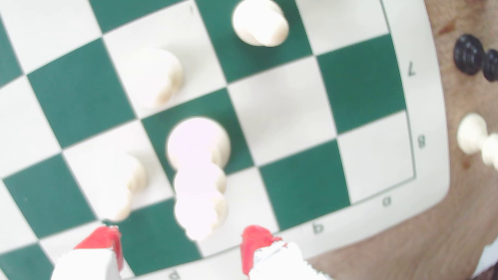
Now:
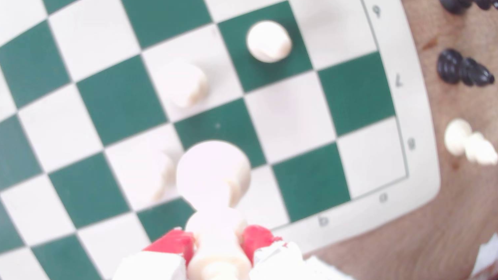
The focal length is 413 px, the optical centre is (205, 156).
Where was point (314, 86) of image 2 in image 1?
[313, 75]
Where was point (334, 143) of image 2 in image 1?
[334, 141]
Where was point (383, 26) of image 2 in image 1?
[396, 5]
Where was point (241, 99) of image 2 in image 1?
[224, 90]
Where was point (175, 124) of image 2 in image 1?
[143, 120]
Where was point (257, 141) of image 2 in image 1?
[243, 139]
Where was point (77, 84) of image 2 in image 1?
[28, 76]
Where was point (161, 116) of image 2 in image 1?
[127, 112]
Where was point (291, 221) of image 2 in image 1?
[281, 230]
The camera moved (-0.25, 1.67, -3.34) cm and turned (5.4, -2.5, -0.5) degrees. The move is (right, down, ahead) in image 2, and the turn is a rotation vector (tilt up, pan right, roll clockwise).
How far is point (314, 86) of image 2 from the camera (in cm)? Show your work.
Match in image 1: (313, 75)
Lens distortion: too large to triangulate
Estimated depth ≈ 19.2 cm
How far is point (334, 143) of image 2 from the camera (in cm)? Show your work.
Match in image 1: (334, 141)
Lens distortion: too large to triangulate
Estimated depth ≈ 20.1 cm
